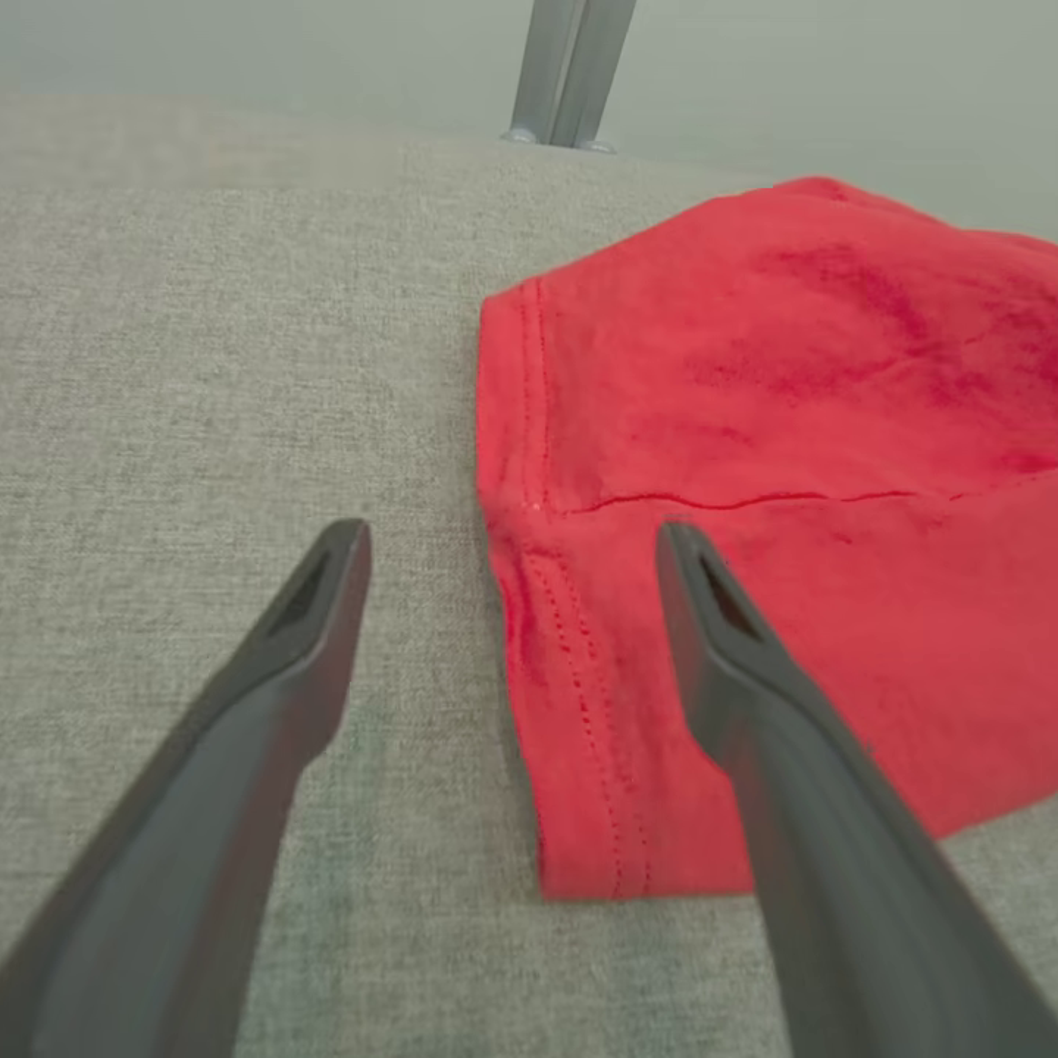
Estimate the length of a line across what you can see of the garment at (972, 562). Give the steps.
Physical size ~ 15.0 cm
Endpoints: (913, 211), (1014, 808)
Size in pixels = sqrt((1014 - 913)**2 + (808 - 211)**2) = 605 px
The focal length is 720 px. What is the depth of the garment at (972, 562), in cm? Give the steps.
Depth = focal length * physical size / size in pixels = 720 * 15.0 / 605 = 17.9 cm
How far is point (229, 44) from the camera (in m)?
0.530
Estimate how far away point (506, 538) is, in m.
0.145
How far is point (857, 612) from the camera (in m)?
0.153
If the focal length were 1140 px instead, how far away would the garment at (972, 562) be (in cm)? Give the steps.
Depth = focal length * physical size / size in pixels = 1140 * 15.0 / 605 = 28.3 cm
